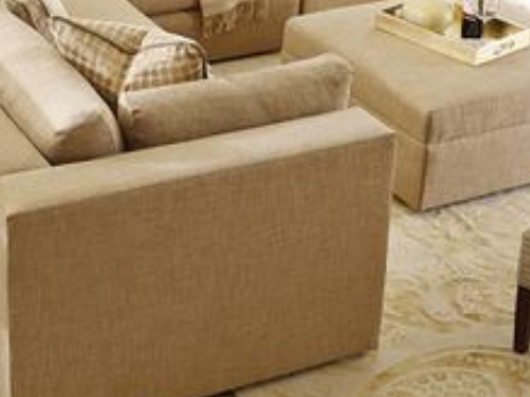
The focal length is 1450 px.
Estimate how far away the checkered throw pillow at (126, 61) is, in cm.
354.9
